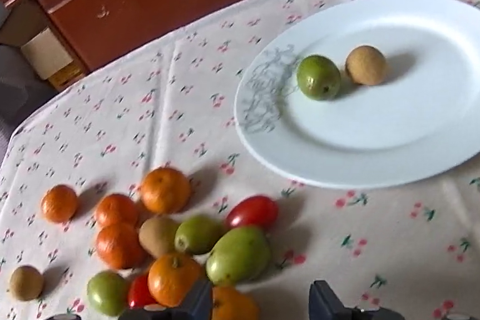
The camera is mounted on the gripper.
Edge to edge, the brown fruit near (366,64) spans 2.9 cm.
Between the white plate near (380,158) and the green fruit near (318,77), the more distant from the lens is the green fruit.
